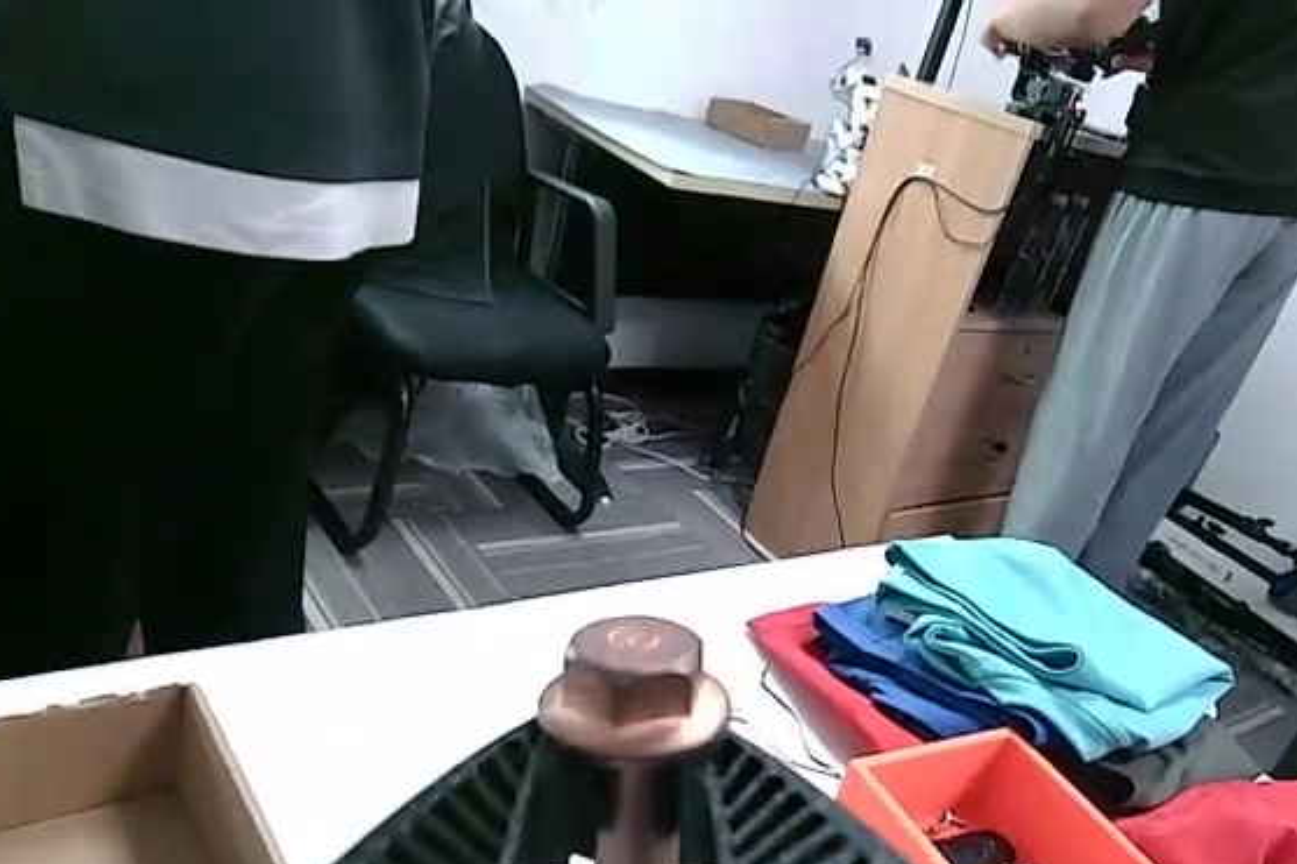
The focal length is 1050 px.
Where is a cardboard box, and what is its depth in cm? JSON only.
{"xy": [750, 122], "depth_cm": 220.3}
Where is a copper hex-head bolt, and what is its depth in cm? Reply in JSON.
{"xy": [636, 704], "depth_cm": 11.5}
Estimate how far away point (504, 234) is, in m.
1.914
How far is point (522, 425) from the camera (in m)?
2.102
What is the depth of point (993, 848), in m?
0.468
